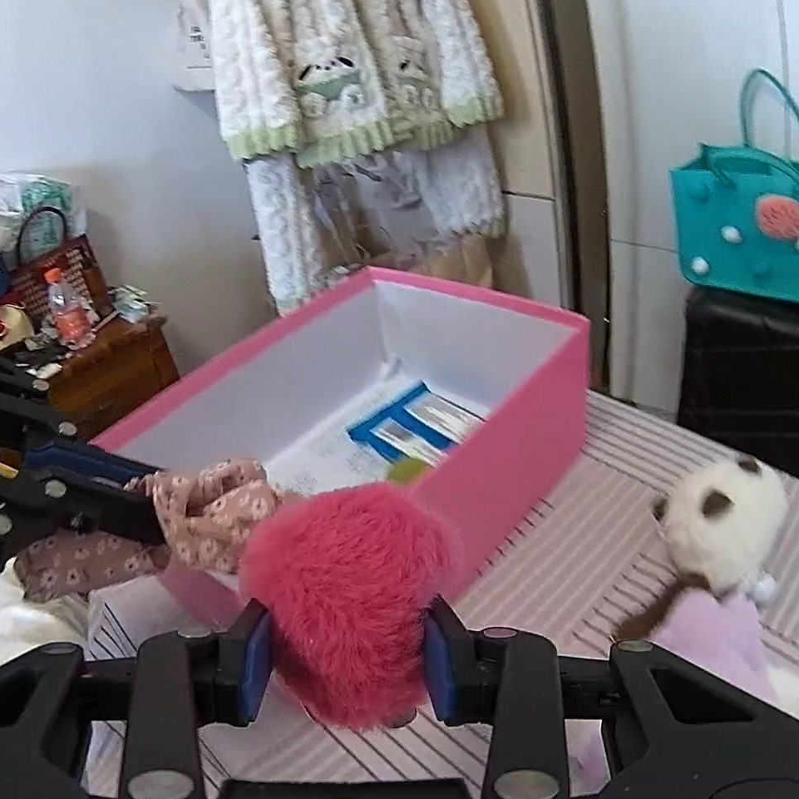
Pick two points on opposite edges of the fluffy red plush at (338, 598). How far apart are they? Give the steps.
True span: about 4.4 cm
Edges: (239, 576), (422, 618)
Span in pixels = sqrt((422 - 239)^2 + (618 - 576)^2) = 188 px
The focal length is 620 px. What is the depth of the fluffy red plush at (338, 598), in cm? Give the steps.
Distance from the camera = focal length * true span / span in pixels = 620 * 4.4 / 188 = 14.5 cm
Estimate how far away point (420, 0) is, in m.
0.893
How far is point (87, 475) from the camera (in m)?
0.206
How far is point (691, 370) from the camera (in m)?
0.852
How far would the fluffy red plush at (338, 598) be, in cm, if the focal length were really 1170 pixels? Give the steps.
Distance from the camera = focal length * true span / span in pixels = 1170 * 4.4 / 188 = 27.4 cm
